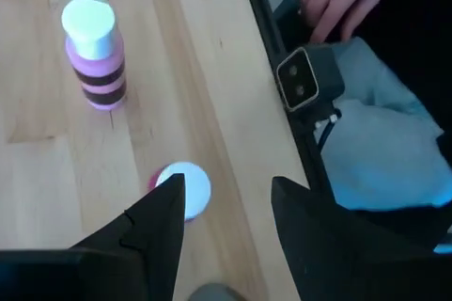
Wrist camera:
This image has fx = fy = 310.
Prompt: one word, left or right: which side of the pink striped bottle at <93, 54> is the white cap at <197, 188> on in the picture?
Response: right

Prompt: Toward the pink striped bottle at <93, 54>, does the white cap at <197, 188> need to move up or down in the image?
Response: up

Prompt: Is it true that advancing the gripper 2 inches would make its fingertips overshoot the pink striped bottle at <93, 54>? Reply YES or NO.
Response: NO

